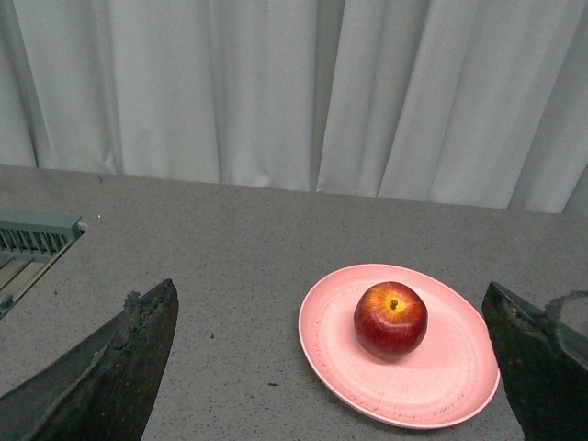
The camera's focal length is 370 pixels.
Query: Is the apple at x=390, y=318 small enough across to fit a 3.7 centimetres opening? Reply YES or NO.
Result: NO
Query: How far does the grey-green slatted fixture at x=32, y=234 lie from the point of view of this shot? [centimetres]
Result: 60.6 centimetres
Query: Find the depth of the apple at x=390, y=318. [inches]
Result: 14.9 inches
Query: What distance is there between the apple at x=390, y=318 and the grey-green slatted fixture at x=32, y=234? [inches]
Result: 23.1 inches
